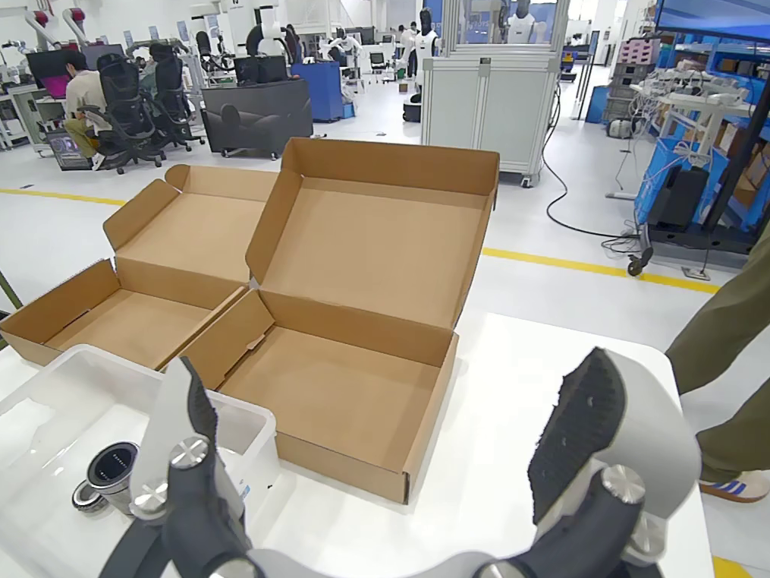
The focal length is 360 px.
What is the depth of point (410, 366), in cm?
51.2
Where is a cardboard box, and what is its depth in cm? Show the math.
Pixel: (364, 247)
Opposite edges: (247, 259), (452, 329)
Apparent size = sqrt((452 - 247)^2 + (329 - 259)^2) = 217 px
Actual size: about 31.7 cm
Depth = focal length * actual size / apparent size = 360 * 31.7 / 217 = 52.6 cm
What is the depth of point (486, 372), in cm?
49.6
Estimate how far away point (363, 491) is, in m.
0.388
